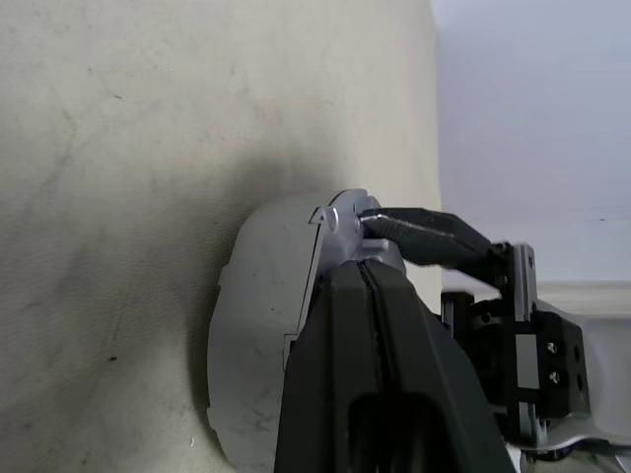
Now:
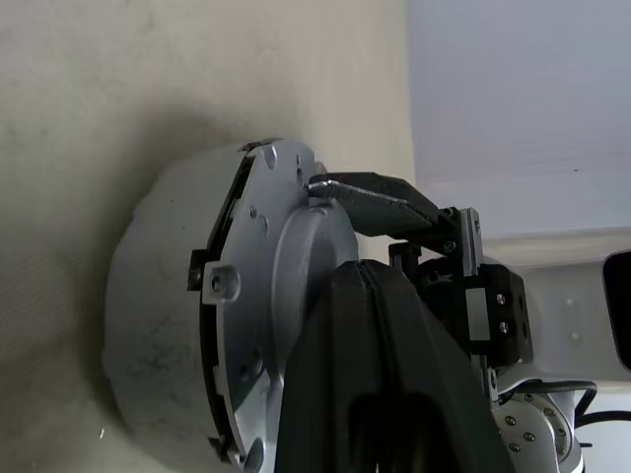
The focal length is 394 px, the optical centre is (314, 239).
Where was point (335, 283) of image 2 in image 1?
on the gripper
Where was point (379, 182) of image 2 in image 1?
moved
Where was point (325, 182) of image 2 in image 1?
moved
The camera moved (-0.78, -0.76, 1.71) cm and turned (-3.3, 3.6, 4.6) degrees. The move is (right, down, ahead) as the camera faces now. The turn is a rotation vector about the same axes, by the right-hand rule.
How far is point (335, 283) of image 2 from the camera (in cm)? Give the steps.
Same point in image 1: it moves with the camera, so can't triangulate
Depth: about 7.9 cm
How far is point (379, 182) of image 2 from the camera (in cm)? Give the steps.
Same point in image 1: it moved, so can't triangulate
Depth: about 12.6 cm
